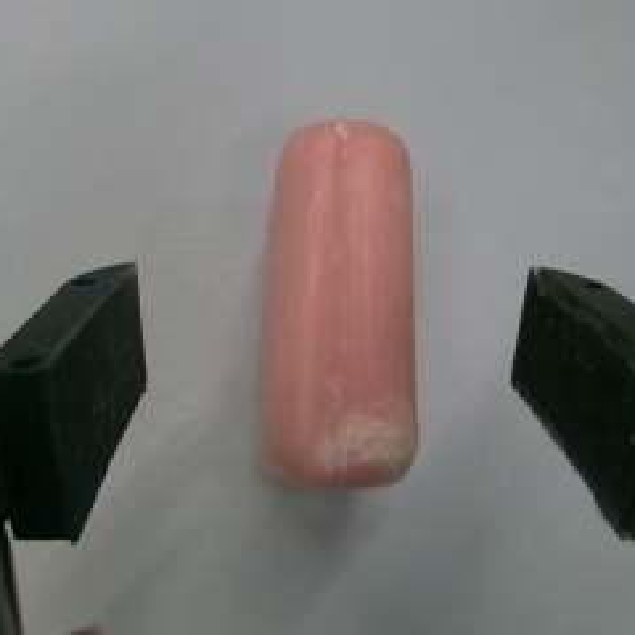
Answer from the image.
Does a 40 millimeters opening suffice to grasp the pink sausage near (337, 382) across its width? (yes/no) yes
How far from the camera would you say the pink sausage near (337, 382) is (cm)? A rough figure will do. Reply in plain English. From the viewpoint of this photo, the pink sausage near (337, 382) is 11 centimeters away.
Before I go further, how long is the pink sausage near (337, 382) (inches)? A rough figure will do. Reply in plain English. In real life, the pink sausage near (337, 382) is about 3 inches long.
